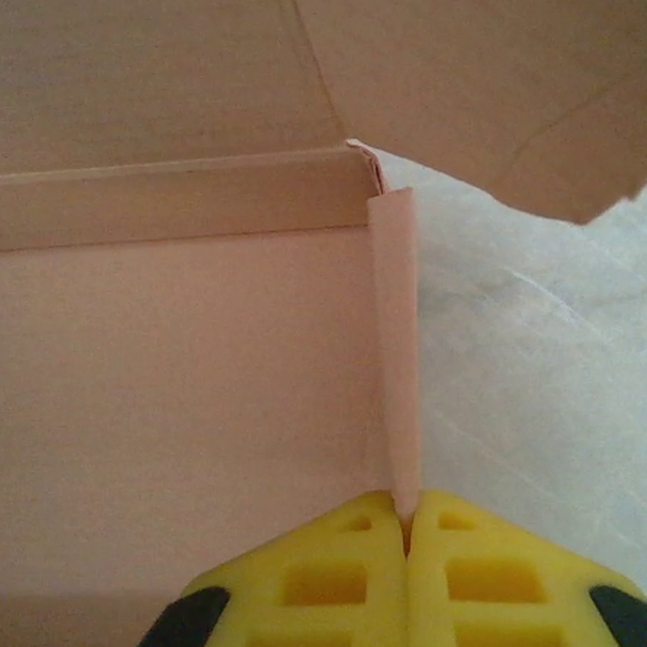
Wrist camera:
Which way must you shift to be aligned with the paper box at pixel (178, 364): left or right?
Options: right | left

left

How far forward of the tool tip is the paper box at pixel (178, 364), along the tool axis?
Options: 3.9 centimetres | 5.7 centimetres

3.9 centimetres

